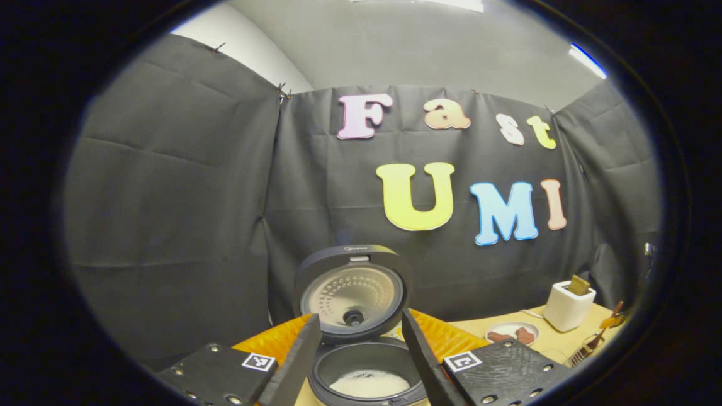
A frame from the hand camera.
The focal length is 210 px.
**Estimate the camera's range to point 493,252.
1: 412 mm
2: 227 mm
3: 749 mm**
3

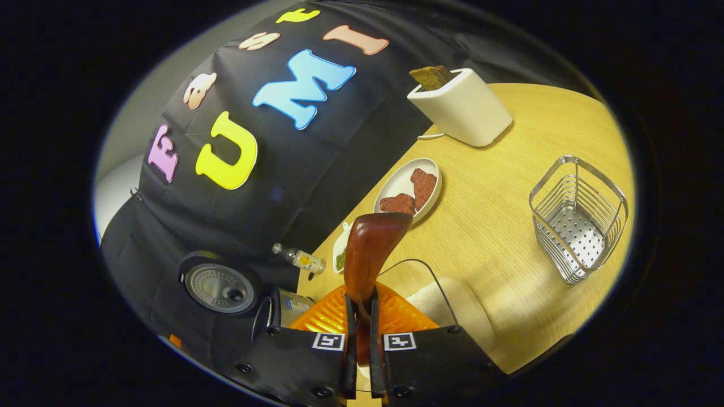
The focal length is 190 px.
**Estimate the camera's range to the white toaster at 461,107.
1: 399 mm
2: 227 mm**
2

